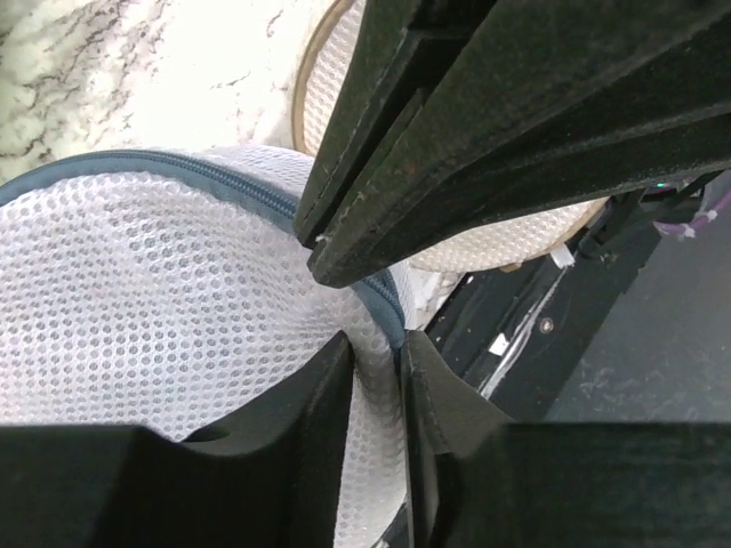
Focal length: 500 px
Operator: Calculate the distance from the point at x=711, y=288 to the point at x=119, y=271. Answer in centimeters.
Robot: 48.5 centimeters
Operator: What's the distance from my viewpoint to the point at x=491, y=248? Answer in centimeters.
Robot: 25.4 centimeters
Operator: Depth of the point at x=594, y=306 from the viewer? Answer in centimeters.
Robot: 38.2 centimeters
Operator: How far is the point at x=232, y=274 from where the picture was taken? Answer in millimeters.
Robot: 138 millimeters
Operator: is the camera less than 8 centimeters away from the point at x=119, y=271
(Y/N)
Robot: N
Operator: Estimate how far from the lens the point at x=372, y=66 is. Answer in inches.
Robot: 2.4 inches
